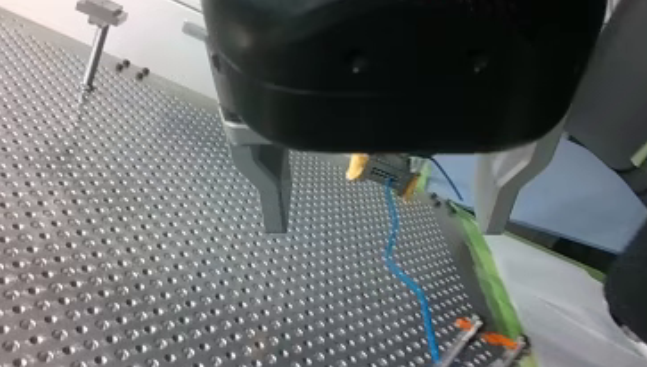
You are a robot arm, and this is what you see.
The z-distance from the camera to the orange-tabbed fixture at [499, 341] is 25.5 cm.
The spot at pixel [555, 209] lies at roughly 103.3 cm from the camera.
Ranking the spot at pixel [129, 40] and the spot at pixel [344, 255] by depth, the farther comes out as the spot at pixel [129, 40].
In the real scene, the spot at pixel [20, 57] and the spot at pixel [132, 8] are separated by 59.7 cm, point to point.
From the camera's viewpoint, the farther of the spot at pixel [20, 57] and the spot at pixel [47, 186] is the spot at pixel [20, 57].
